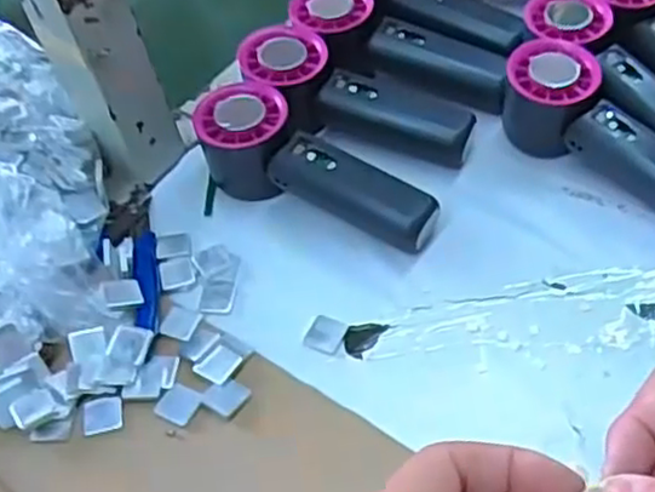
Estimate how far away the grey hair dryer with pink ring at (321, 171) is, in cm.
48.8
